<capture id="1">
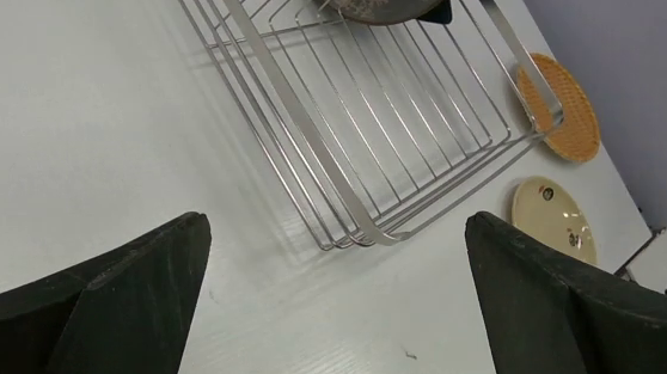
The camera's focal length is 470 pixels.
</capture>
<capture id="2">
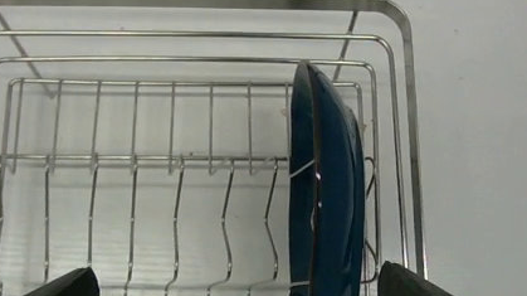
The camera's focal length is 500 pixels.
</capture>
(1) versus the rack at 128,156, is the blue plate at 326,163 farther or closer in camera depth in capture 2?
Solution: closer
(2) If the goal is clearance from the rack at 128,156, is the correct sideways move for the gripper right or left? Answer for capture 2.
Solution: right
